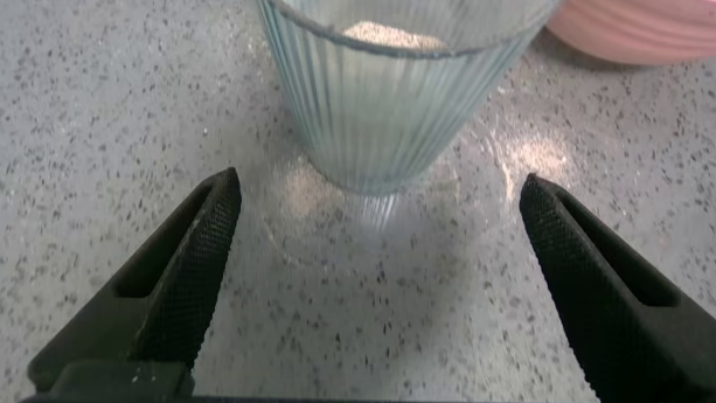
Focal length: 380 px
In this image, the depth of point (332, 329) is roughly 16 cm.
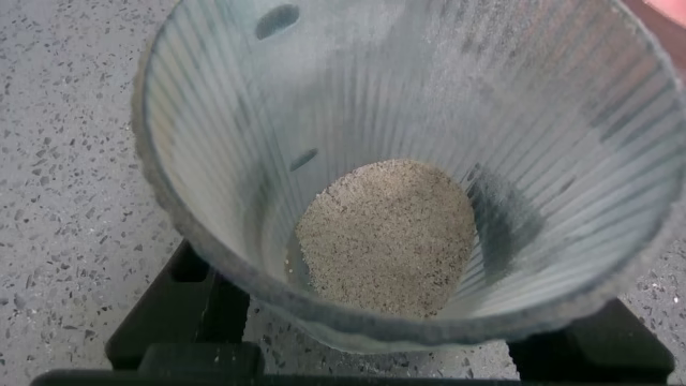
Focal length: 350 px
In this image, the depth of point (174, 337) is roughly 7 cm.
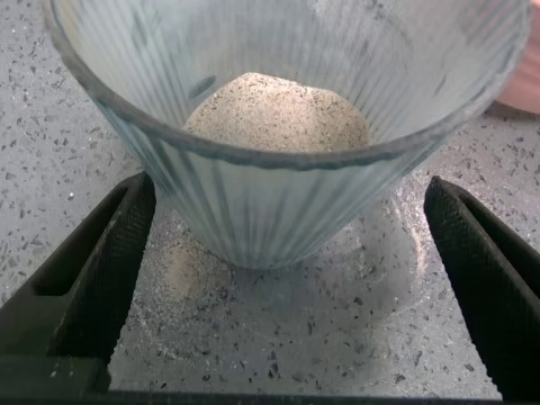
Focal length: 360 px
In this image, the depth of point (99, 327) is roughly 8 cm.
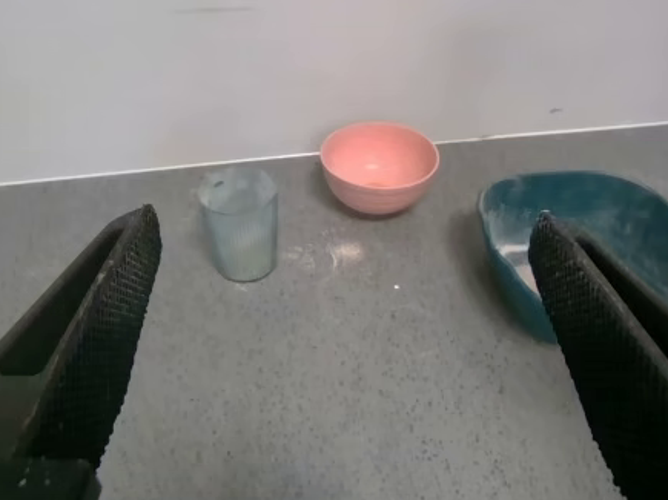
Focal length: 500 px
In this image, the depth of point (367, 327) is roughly 52 cm.
